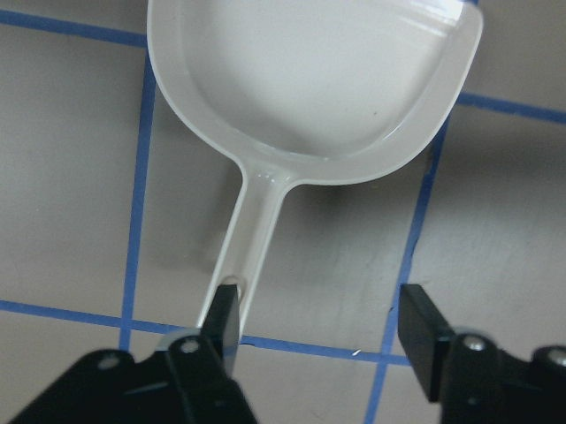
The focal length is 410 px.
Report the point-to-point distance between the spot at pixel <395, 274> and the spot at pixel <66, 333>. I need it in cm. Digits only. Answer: 29.8
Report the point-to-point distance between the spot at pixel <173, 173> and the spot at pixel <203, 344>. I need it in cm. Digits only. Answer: 26.0
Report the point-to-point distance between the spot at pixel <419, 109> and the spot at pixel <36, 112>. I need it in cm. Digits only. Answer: 30.8
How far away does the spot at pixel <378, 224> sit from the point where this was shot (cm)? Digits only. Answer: 35.7
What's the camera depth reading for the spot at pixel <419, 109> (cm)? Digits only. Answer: 31.7
